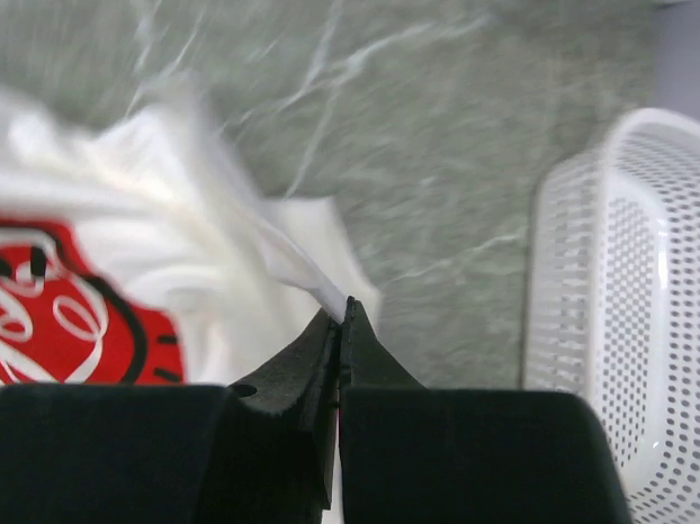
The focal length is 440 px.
Query: Does the camera see the point at (425, 177) at a greater distance than the point at (574, 128)?
Result: Nope.
Query: Range to the point at (301, 372), in cm? Leave out the unit.
Result: 8.6
Query: In this image, which is closer: the point at (133, 123) or the point at (389, 135)?
Result: point at (133, 123)
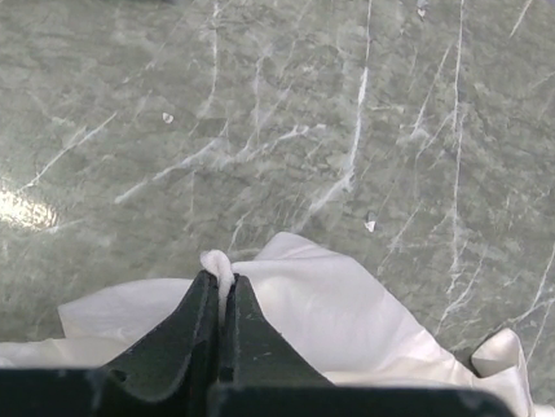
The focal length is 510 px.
Query: Does the camera see the point at (139, 197) at a greater distance than the point at (507, 86)?
Result: Nope.
Query: Range to the point at (168, 350), in cm? Leave out the unit.
Result: 8.7
Query: In this image, which is closer: the point at (362, 209) or the point at (487, 61)?
Result: point at (362, 209)
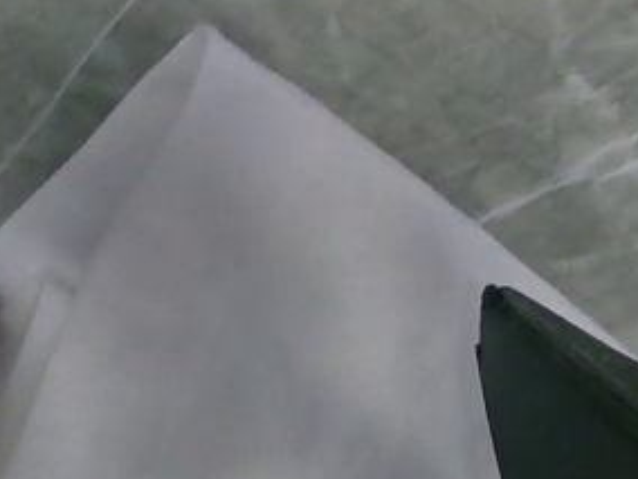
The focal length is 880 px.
Query: Range to the point at (160, 32), in cm? Leave out the unit.
Result: 14.5
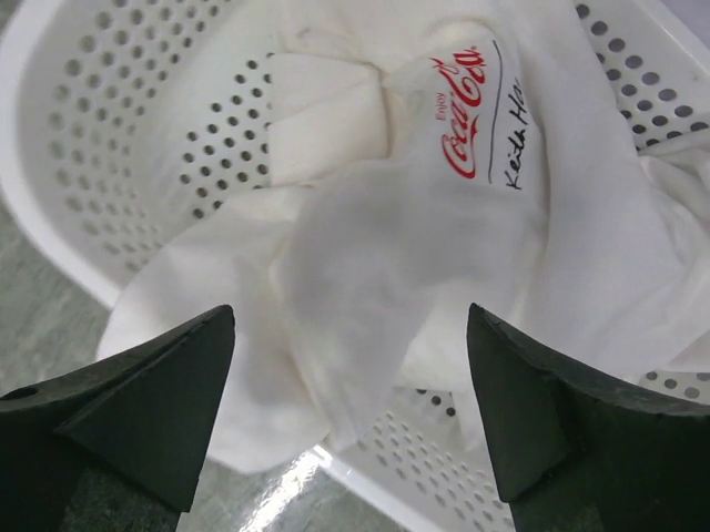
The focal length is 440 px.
Query: Range to the point at (557, 308), in cm? Leave out the unit.
Result: 19.1
